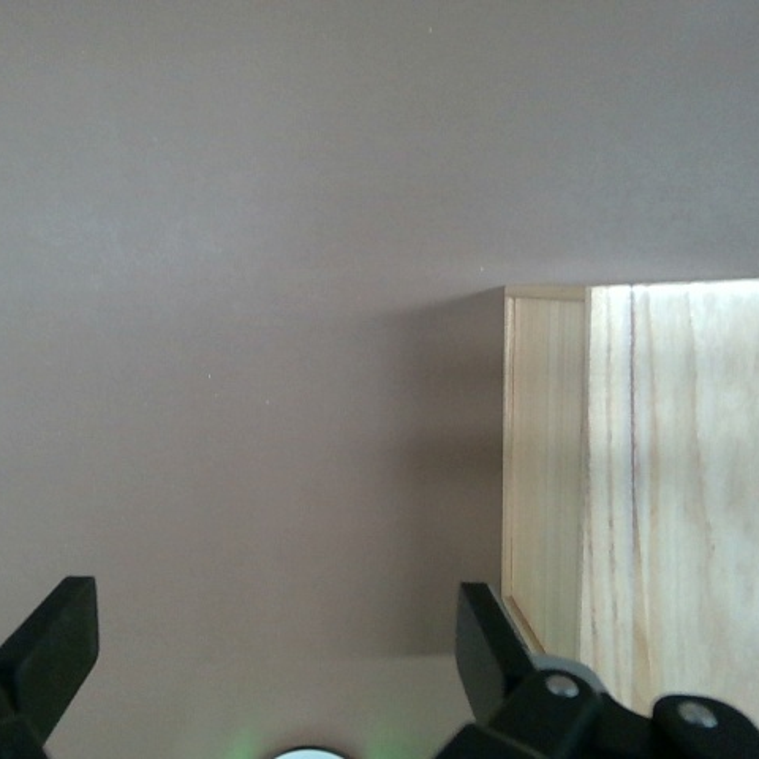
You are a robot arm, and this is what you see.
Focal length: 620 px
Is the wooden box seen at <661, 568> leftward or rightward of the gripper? right
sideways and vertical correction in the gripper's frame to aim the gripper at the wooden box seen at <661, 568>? right by 26.3 cm / down by 9.6 cm
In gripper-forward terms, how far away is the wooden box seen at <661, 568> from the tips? 27.5 cm
